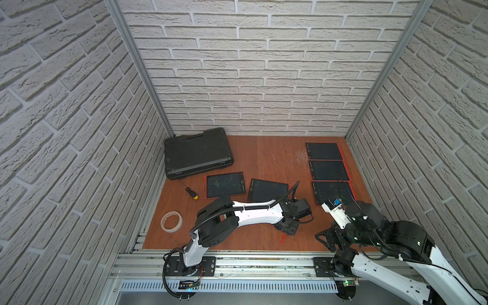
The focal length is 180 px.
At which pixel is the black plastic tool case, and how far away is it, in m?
(210, 149), 1.078 m
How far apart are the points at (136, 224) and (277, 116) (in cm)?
96.7
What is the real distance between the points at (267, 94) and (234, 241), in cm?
77.4
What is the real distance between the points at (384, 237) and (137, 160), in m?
1.00
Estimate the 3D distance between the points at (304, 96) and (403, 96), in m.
0.44
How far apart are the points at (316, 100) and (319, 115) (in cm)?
12.3
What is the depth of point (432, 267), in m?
0.40
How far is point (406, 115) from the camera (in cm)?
79.9
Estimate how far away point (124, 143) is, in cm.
80.2
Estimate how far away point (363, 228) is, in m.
0.48
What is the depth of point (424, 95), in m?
0.72
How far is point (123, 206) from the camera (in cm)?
79.9
